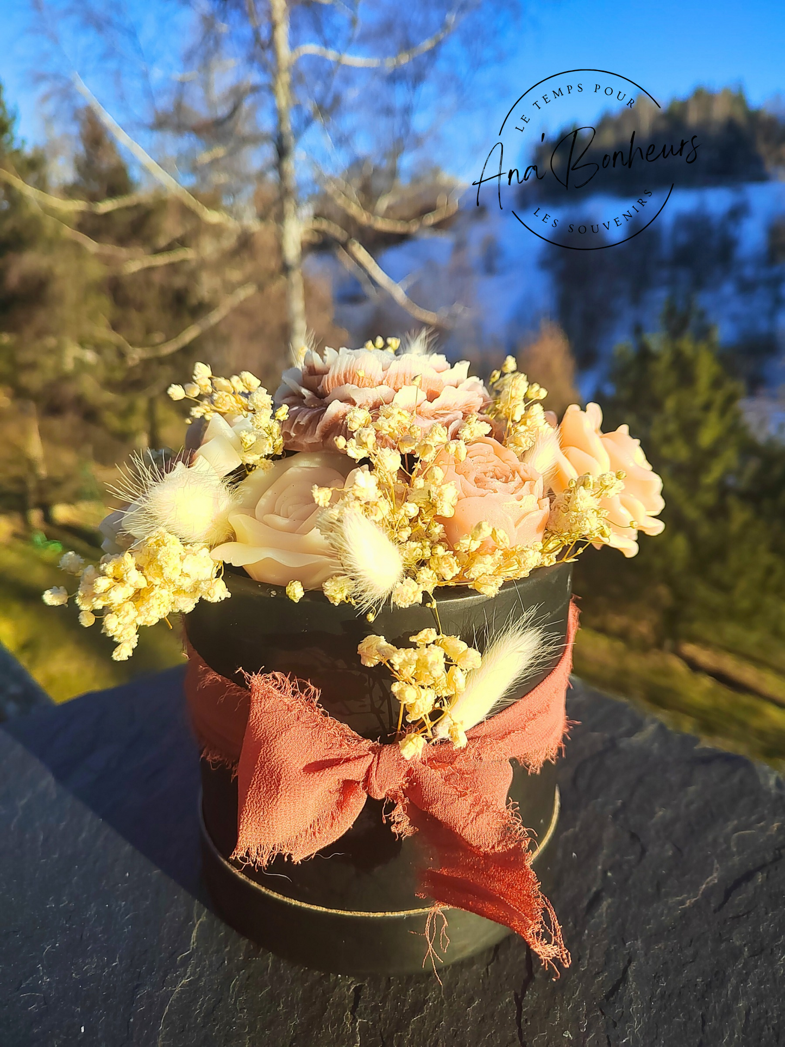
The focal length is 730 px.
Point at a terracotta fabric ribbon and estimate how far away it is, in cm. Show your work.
Pixel: (424, 789)
Opposite edges: (195, 727), (525, 831)
Apparent size = sqrt((525 - 195)**2 + (831 - 727)**2) = 346 px
Actual size ~ 12.2 cm
Distance from the camera = focal length * actual size / apparent size = 730 * 12.2 / 346 = 25.7 cm
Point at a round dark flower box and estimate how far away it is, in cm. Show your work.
Pixel: (369, 857)
Opposite edges: (325, 970), (381, 612)
Apparent size = sqrt((381 - 325)**2 + (970 - 612)**2) = 362 px
Actual size ~ 13.9 cm
Distance from the camera = focal length * actual size / apparent size = 730 * 13.9 / 362 = 28.0 cm
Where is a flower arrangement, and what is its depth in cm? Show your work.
Pixel: (371, 511)
Opposite edges: (61, 561), (659, 499)
Apparent size = sqrt((659 - 61)**2 + (561 - 499)**2) = 601 px
Actual size ~ 20.4 cm
Distance from the camera = focal length * actual size / apparent size = 730 * 20.4 / 601 = 24.8 cm
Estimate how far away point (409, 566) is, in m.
0.238
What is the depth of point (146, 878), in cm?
35.2
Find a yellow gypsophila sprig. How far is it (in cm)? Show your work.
Pixel: (142, 588)
Opposite edges: (46, 602), (218, 566)
Apparent size = sqrt((218 - 46)**2 + (602 - 566)**2) = 176 px
Actual size ~ 5.6 cm
Distance from the camera = focal length * actual size / apparent size = 730 * 5.6 / 176 = 23.2 cm
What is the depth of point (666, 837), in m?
0.379
